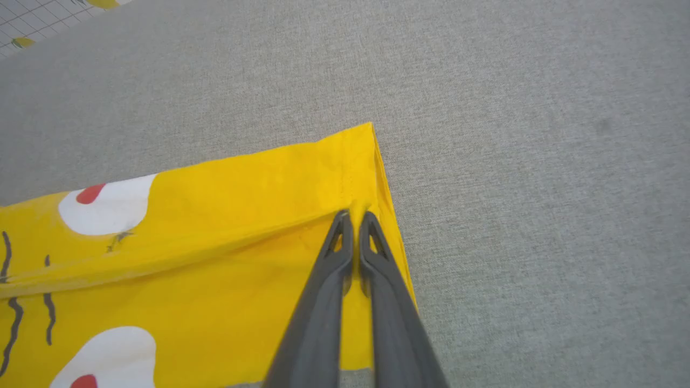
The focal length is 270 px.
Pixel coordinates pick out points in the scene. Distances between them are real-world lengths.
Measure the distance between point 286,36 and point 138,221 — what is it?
168 millimetres

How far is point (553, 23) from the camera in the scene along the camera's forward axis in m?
0.177

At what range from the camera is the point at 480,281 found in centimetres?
13.4

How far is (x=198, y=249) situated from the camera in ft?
0.473

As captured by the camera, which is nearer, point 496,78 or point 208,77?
point 496,78

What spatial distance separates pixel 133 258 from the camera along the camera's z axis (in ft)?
0.487

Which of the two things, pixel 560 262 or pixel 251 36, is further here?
pixel 251 36

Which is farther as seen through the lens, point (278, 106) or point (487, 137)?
point (278, 106)

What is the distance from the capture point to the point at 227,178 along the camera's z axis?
15.9 cm

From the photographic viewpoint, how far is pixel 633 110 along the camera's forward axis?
149 mm

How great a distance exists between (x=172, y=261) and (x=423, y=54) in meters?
0.202

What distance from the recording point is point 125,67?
0.772 feet

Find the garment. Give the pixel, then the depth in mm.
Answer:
(216, 243), 144 mm

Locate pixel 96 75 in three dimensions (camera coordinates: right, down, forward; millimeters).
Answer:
(-235, -111, 241)

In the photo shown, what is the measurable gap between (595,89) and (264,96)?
211 mm

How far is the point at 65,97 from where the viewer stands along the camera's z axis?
0.239 meters

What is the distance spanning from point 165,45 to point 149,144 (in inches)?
4.25

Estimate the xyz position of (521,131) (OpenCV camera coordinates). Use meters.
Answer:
(0.101, -0.036, 0.153)
